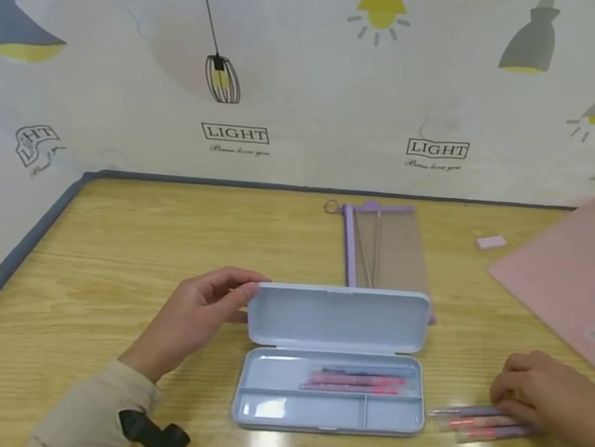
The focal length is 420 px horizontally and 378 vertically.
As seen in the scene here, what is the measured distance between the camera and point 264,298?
18.42 inches

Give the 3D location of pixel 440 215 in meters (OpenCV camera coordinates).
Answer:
(0.228, -0.014, 0.639)

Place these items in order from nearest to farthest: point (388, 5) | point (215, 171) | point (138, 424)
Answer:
point (138, 424) < point (388, 5) < point (215, 171)

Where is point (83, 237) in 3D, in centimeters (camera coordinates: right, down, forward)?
(-29.8, 2.2, 65.9)

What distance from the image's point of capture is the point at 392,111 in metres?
0.55

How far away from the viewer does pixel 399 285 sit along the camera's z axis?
551mm

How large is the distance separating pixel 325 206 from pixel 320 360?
0.903ft

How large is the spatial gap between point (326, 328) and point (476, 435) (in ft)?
0.66

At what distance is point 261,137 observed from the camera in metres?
0.62

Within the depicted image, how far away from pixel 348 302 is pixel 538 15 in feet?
1.38

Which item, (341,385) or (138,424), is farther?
(341,385)

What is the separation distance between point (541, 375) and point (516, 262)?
0.24m

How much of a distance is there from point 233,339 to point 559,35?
561 millimetres

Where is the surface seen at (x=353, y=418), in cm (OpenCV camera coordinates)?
(5.9, 22.7, 43.6)

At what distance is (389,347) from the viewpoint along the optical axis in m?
0.47

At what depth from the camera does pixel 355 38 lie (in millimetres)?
481

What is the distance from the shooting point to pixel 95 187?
0.73m

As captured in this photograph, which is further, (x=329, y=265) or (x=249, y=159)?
(x=249, y=159)

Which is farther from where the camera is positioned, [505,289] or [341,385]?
[505,289]

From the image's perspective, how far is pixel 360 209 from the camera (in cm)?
65.3

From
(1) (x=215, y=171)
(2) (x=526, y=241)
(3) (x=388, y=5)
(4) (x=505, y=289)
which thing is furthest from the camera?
(1) (x=215, y=171)

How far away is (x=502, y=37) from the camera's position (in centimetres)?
45.6

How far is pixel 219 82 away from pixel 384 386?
45.7cm
